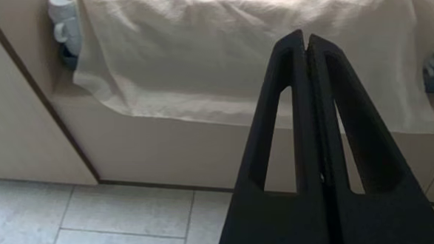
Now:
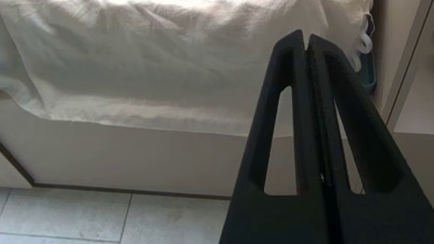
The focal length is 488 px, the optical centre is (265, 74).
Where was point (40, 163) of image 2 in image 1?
[109, 159]
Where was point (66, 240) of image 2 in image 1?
[132, 236]
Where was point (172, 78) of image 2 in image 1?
[254, 74]
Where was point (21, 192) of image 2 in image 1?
[84, 189]
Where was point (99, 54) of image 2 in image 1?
[181, 51]
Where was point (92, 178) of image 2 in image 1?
[158, 175]
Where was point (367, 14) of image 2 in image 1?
out of view
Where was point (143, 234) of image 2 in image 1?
[208, 230]
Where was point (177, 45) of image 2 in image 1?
[261, 41]
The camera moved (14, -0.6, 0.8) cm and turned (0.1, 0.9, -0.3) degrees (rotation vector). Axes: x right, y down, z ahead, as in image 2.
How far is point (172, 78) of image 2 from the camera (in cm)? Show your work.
In image 1: (254, 74)
Lens distortion: small
Corrected for the turn = (254, 74) rotated by (-0.1, -0.9, 0.3) degrees = (246, 75)
Shift in x = 246 − 172 = 74 px
Pixels from centre = 246 − 265 = -19 px
Depth = (focal length × move right − pixels from centre × move ahead) ÷ shift = (488 × 14 − (-19) × 0.8) ÷ 74 = (6832 − (-15.2)) ÷ 74 = 6847.2 ÷ 74 = 92.5 cm
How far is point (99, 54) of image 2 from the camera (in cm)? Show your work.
In image 1: (181, 51)
Lens distortion: small
Corrected for the turn = (181, 51) rotated by (-0.1, -0.9, 0.3) degrees = (173, 51)
Shift in x = 173 − 99 = 74 px
Pixels from centre = 173 − 265 = -92 px
Depth = (focal length × move right − pixels from centre × move ahead) ÷ shift = (488 × 14 − (-92) × 0.8) ÷ 74 = (6832 − (-73.6)) ÷ 74 = 6905.6 ÷ 74 = 93.3 cm
